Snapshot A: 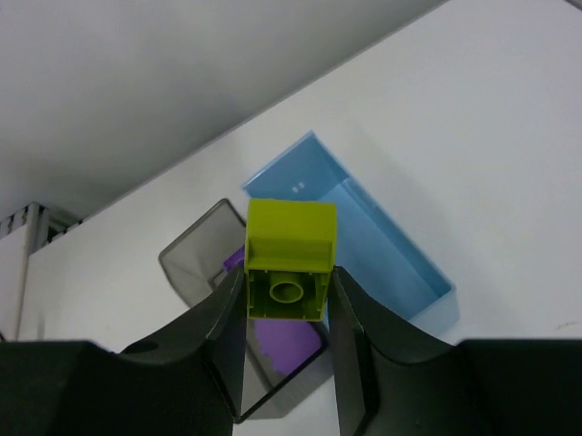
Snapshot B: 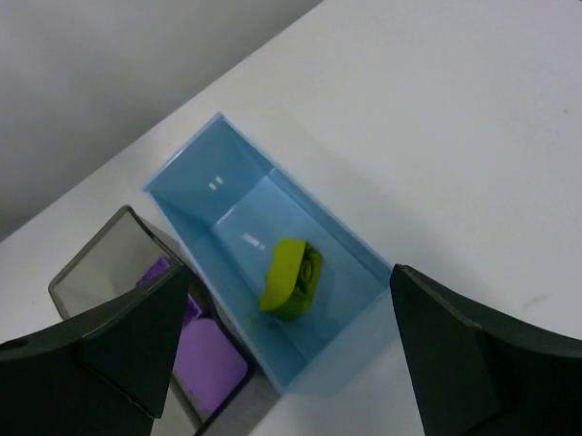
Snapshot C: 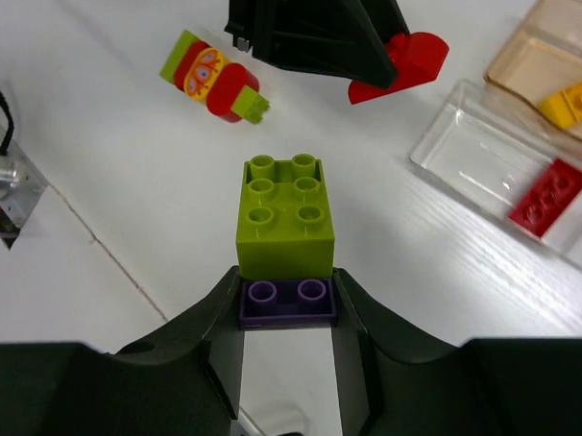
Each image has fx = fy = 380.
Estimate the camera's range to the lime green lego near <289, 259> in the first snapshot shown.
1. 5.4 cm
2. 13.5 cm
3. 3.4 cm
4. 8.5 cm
2

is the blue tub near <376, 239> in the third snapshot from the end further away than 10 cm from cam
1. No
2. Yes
2

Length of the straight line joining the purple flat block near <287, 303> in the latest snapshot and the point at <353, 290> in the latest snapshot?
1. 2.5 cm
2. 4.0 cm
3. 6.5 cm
1

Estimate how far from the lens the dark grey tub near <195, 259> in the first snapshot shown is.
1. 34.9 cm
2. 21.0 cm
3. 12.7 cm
1

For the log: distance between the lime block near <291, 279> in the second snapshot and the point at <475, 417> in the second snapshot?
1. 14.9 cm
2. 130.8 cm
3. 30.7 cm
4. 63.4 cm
1

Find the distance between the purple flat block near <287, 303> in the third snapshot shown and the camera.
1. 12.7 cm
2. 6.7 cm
1

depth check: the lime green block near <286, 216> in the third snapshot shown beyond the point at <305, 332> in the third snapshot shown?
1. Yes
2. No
2

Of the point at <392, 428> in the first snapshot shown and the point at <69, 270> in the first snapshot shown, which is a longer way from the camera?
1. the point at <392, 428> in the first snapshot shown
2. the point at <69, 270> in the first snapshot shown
2

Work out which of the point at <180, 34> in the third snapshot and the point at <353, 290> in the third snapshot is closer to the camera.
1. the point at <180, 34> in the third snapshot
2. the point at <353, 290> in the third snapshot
2

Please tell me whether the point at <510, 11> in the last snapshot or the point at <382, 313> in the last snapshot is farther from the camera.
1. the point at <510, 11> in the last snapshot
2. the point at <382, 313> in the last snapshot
1

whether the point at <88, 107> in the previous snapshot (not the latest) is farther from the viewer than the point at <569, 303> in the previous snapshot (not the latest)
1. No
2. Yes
2

